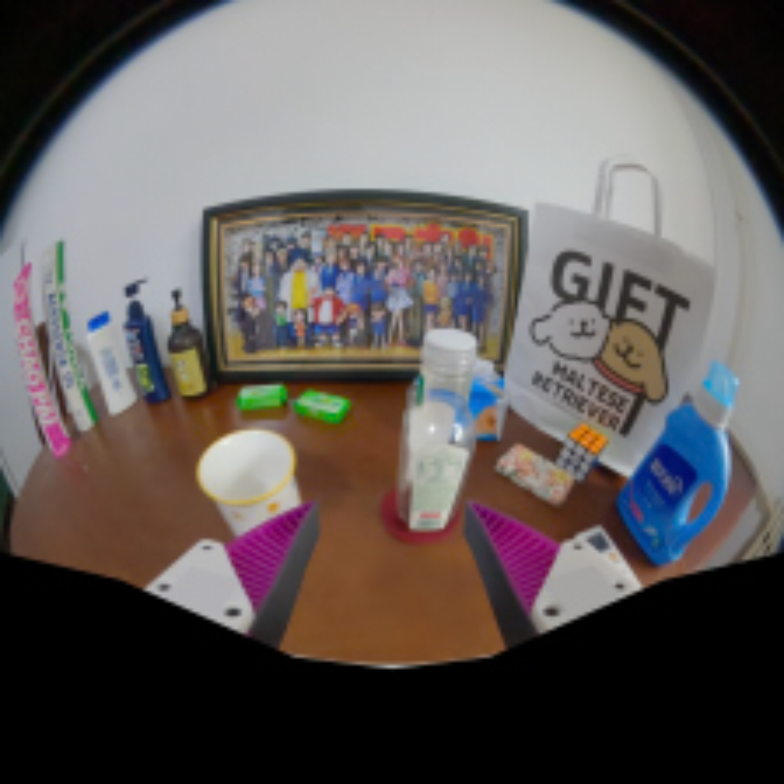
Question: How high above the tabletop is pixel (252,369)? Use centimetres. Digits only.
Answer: 3.2

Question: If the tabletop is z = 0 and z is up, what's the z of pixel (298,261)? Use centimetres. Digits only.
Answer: 21.6

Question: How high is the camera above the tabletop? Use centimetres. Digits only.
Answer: 28.4

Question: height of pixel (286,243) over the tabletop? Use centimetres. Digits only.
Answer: 25.1

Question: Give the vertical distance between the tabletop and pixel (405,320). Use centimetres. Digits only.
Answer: 11.3

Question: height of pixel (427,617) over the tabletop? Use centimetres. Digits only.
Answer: 0.0

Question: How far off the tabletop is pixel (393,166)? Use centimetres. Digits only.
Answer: 40.4

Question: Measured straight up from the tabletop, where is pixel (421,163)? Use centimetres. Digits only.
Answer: 41.6

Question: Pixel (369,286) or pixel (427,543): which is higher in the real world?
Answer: pixel (369,286)

